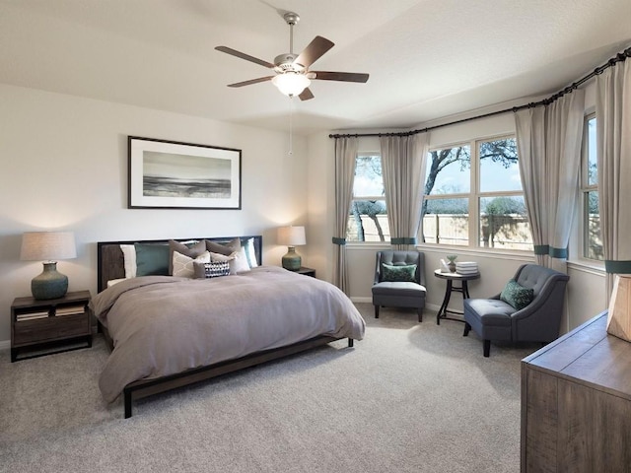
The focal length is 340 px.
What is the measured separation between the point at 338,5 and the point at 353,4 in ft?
0.36

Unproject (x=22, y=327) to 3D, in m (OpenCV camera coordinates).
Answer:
(-2.86, 0.89, 3.33)

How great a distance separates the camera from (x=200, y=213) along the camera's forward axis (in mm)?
4945

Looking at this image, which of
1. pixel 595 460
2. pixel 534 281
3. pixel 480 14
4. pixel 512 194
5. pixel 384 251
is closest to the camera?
pixel 595 460

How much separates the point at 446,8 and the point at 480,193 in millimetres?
2747

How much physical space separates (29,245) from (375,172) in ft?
15.1

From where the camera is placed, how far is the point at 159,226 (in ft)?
15.1

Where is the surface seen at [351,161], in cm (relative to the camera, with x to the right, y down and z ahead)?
(58, -121, 549)

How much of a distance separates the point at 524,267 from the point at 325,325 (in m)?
2.44

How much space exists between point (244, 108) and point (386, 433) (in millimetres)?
4120

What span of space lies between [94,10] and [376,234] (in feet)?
14.5

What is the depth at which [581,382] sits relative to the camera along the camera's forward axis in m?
1.21

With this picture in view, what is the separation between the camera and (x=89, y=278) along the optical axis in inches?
163

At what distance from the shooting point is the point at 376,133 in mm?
5488

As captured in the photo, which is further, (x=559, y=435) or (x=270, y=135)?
(x=270, y=135)

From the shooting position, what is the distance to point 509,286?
384cm

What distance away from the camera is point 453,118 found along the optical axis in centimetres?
486

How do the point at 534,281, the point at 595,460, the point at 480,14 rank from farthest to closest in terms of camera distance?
the point at 534,281 > the point at 480,14 > the point at 595,460

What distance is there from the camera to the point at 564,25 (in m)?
2.62

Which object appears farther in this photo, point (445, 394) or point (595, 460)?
point (445, 394)

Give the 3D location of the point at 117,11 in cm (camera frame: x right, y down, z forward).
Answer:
(-149, -170, 258)

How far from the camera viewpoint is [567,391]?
1.24 meters

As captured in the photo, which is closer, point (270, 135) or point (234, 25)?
point (234, 25)
